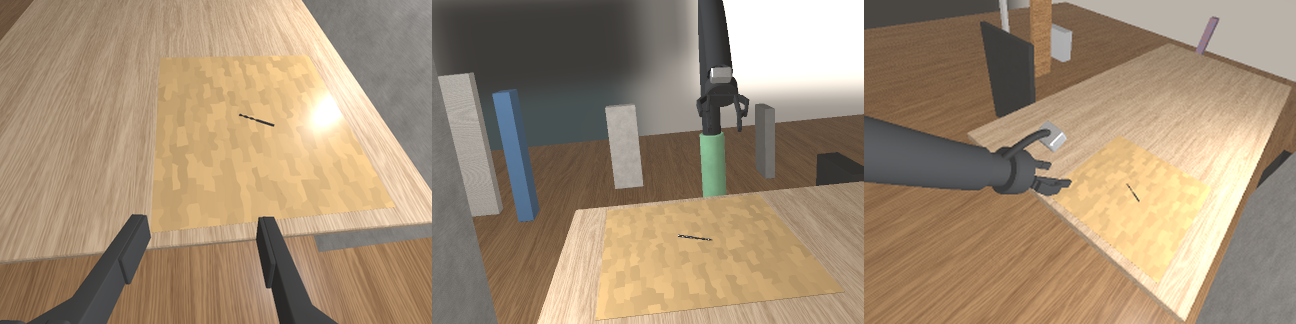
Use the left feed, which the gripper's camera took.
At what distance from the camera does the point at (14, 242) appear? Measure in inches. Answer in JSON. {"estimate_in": 9.3}
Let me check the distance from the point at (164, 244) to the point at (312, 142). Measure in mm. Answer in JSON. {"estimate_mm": 290}
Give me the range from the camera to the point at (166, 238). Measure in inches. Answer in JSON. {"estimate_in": 9.7}
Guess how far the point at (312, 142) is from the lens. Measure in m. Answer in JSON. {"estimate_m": 0.334}
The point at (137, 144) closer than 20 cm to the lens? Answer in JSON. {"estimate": false}
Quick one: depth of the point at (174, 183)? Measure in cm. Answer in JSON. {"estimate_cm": 28.3}
